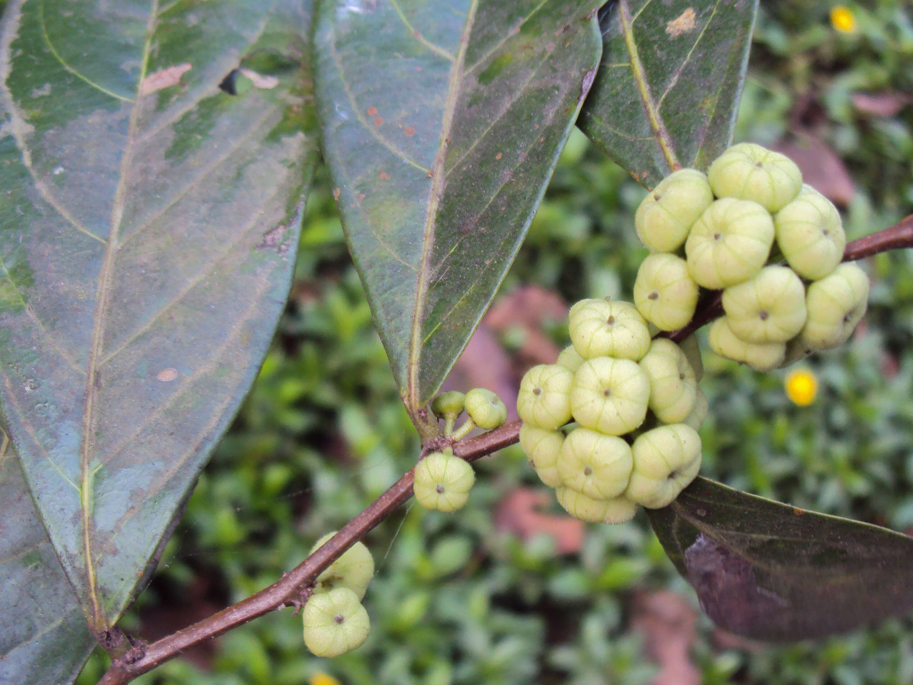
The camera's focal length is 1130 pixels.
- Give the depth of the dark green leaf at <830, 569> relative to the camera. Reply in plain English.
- The dark green leaf at <830, 569> appears at a camera distance of 5.6 in.
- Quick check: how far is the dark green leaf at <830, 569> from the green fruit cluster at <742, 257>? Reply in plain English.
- The distance from the dark green leaf at <830, 569> to the green fruit cluster at <742, 257> is 1.6 in.
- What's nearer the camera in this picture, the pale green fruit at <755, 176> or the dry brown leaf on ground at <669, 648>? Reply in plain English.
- Of the pale green fruit at <755, 176> and the dry brown leaf on ground at <669, 648>, the camera is closer to the pale green fruit.
